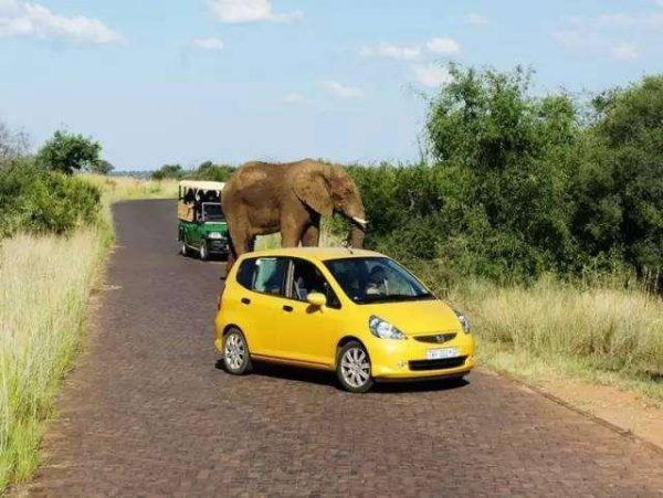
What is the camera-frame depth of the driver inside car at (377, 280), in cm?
1353.9
